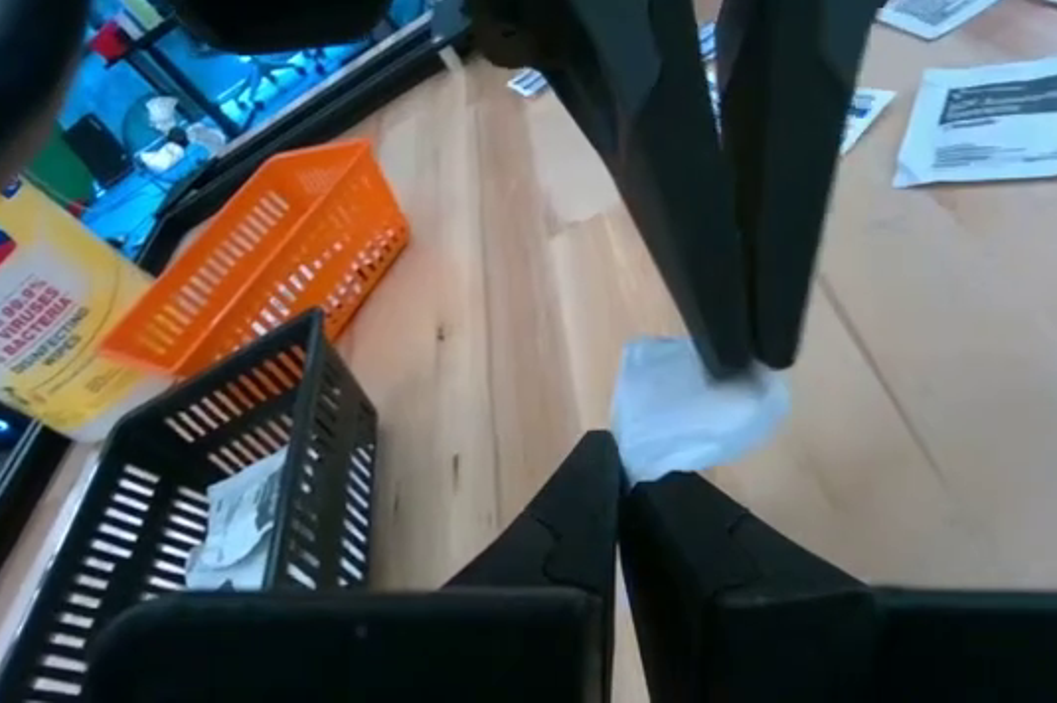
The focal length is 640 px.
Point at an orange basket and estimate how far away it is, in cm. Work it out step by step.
Location: (299, 247)
Endpoints: (185, 376), (376, 165)
Size in pixels = sqrt((376 - 185)^2 + (376 - 165)^2) = 285 px
Real size: about 13.7 cm
Distance = focal length * real size / size in pixels = 640 * 13.7 / 285 = 30.8 cm
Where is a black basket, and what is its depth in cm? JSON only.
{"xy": [170, 445], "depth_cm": 27.3}
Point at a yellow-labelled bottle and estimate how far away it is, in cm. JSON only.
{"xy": [30, 287], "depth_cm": 33.9}
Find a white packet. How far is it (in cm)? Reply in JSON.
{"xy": [1000, 127], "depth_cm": 20.5}
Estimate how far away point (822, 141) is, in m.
0.09
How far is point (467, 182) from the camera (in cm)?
37.4
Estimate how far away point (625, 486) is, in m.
0.09
